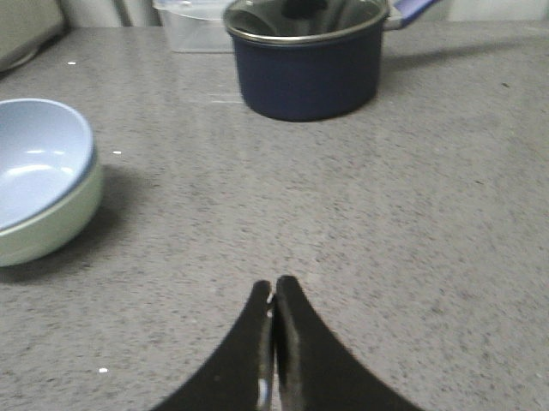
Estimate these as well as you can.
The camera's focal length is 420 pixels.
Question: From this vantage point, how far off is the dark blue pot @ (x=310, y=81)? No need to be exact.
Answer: around 405 millimeters

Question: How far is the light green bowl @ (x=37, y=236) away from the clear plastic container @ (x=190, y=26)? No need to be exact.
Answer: around 383 millimeters

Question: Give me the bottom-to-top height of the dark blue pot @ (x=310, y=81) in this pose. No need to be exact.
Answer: around 79 millimeters

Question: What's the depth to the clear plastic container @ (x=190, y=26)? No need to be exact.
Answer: around 570 millimeters

